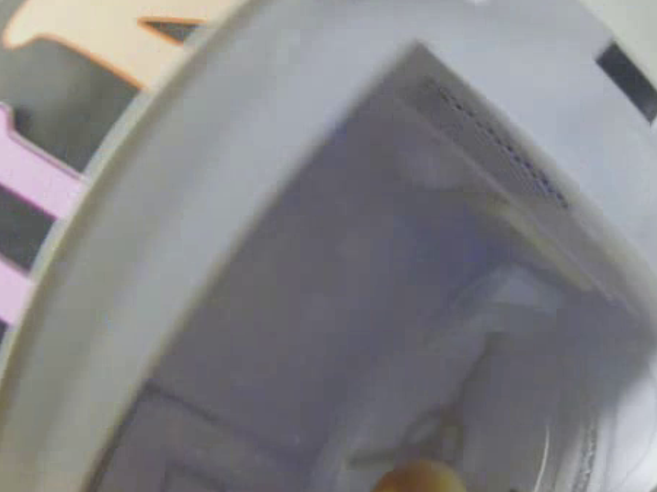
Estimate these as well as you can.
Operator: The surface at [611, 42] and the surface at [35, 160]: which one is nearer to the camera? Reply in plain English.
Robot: The surface at [611, 42], by the look of it.
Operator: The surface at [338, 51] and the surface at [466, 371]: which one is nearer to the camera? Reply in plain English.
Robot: The surface at [338, 51], by the look of it.
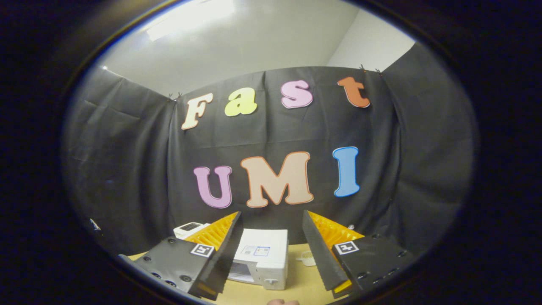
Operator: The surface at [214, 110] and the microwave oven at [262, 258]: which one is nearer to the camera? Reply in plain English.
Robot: The microwave oven at [262, 258], by the look of it.
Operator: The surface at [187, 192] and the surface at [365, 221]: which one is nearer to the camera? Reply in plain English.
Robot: The surface at [365, 221], by the look of it.
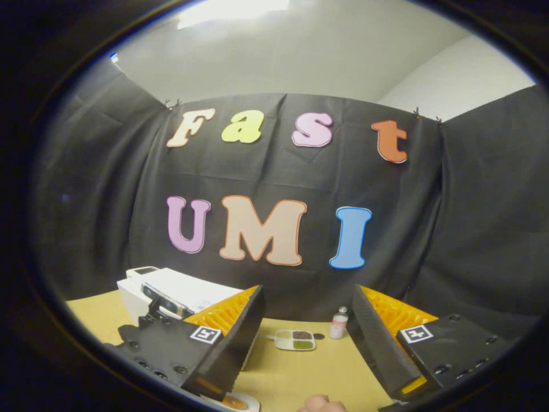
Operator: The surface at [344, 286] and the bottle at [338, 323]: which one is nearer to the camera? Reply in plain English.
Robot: The bottle at [338, 323], by the look of it.
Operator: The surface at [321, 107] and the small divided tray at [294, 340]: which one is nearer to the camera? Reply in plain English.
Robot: The small divided tray at [294, 340], by the look of it.
